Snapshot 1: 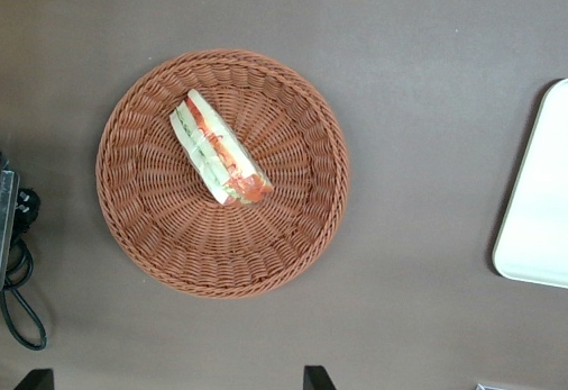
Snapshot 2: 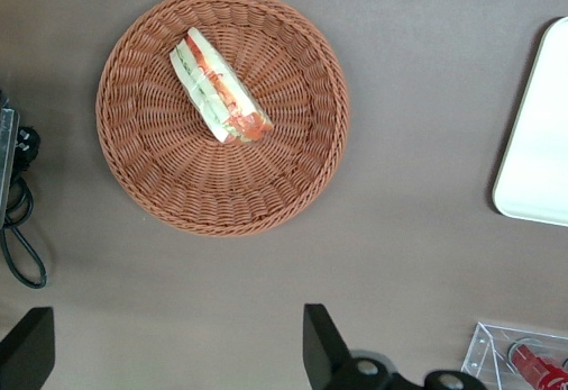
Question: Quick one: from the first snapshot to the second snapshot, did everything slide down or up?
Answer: up

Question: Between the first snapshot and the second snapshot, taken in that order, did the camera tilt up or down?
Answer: down

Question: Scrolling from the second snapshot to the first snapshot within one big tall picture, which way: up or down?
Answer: up

